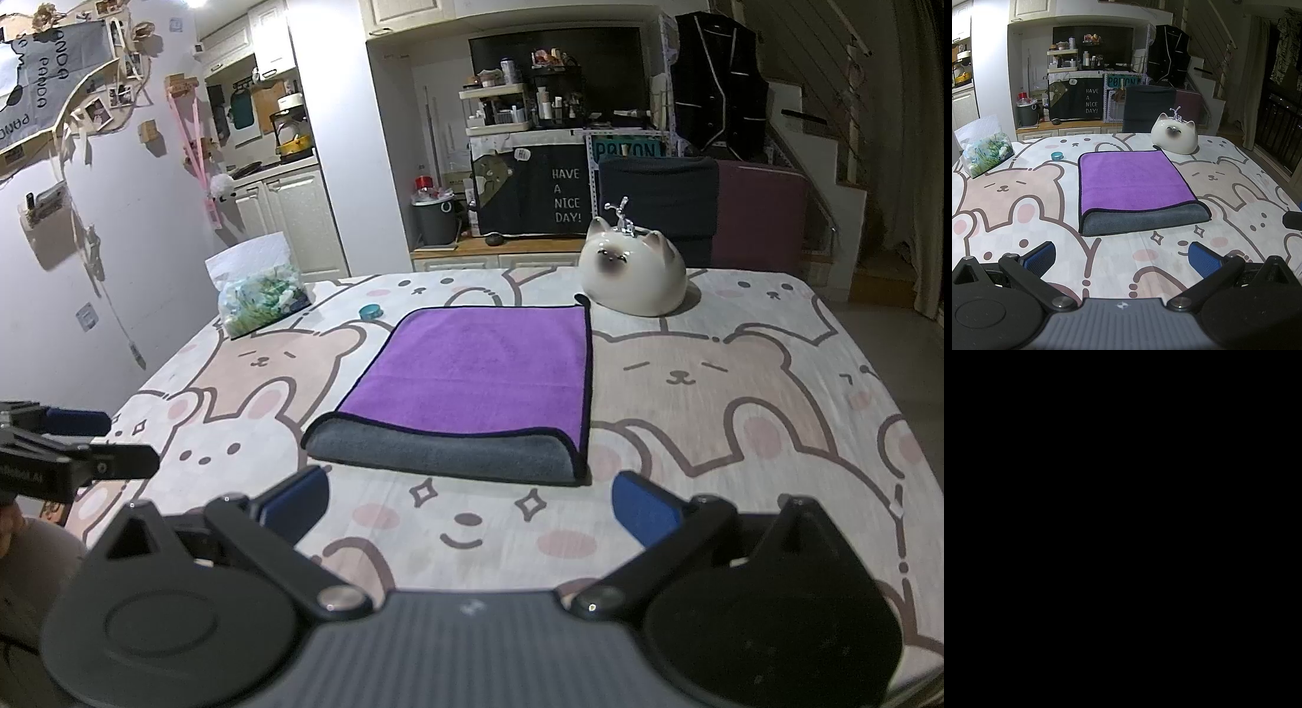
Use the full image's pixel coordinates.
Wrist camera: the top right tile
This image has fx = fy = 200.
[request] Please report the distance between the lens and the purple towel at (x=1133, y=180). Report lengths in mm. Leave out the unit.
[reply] 534
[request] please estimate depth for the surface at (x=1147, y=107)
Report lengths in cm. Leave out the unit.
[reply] 136.7
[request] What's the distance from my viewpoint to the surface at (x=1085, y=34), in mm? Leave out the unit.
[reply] 1901
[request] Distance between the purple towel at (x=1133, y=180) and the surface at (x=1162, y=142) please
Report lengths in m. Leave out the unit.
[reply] 0.241
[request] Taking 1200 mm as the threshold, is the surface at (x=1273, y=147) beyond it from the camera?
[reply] Yep
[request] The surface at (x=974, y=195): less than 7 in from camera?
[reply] Nope
